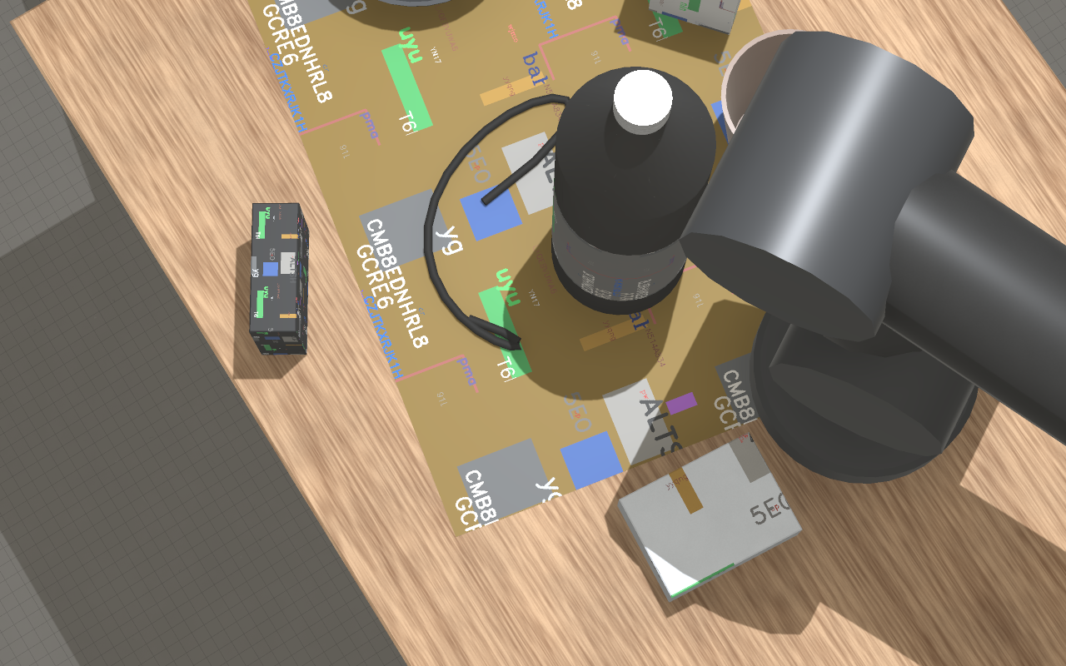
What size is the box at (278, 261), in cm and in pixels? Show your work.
Real size ≈ 9.8 cm
Opposite edges: (277, 354), (280, 203)
Apparent size = √((280 - 277)² + (354 - 203)²) = 151 px
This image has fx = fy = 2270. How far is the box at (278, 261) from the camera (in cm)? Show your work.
Distance = focal length · real size / apparent size = 2270 · 9.8 / 151 = 147.3 cm
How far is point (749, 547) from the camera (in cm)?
140.1
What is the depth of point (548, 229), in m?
1.47
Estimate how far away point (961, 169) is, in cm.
148.4
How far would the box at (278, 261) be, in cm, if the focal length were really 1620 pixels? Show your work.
Distance = focal length · real size / apparent size = 1620 · 9.8 / 151 = 105.1 cm
